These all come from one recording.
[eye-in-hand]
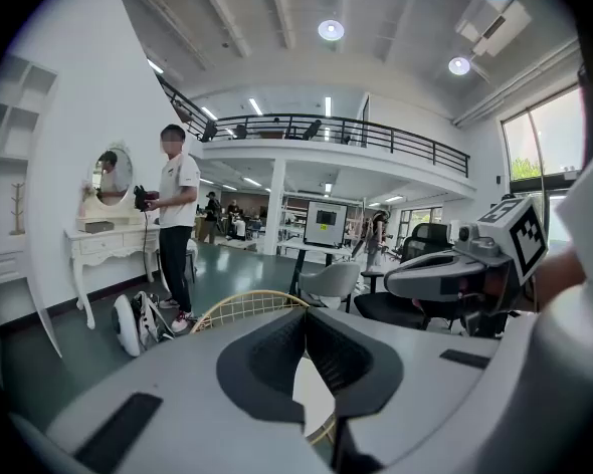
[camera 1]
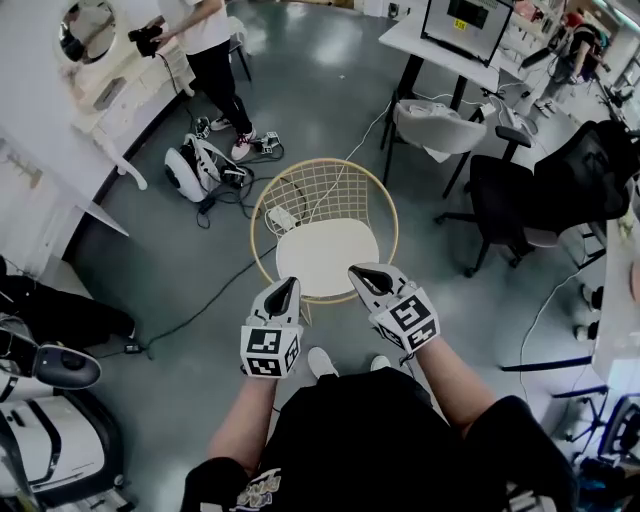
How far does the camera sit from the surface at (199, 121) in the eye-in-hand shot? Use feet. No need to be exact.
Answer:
That's 11 feet.
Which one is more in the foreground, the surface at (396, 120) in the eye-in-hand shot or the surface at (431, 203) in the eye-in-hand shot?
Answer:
The surface at (396, 120) in the eye-in-hand shot is nearer the lens.
